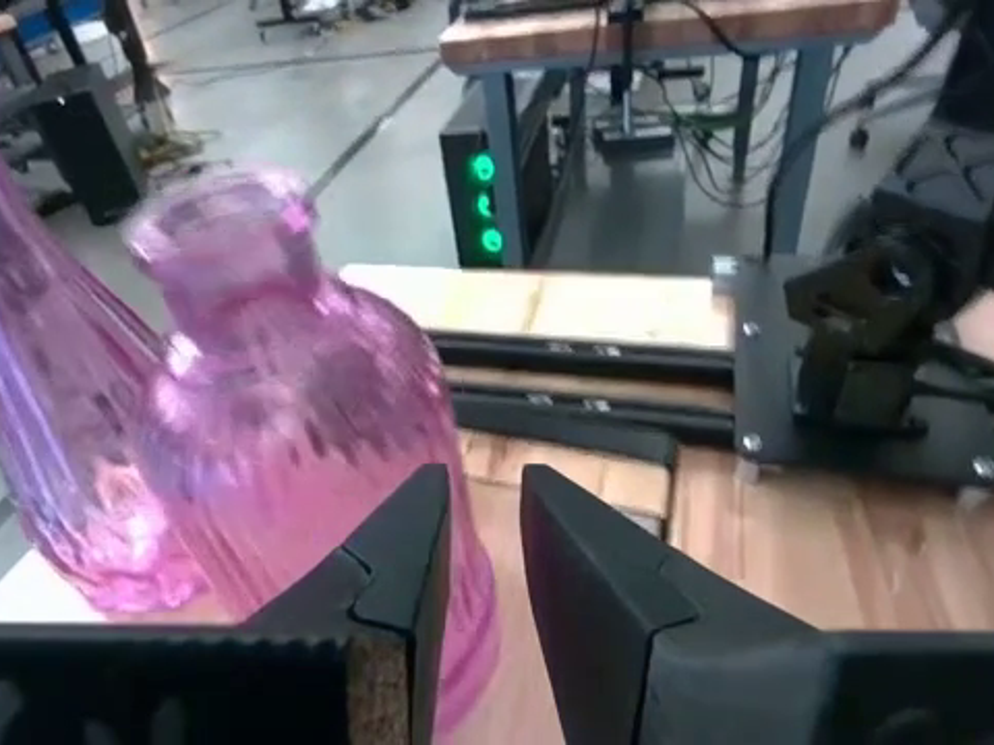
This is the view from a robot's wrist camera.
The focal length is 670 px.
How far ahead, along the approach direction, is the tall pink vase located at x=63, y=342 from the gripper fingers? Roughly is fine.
Along the tool axis, the tall pink vase located at x=63, y=342 sits beyond the tool tip by 0.06 m.

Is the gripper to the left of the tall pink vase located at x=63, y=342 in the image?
Nope

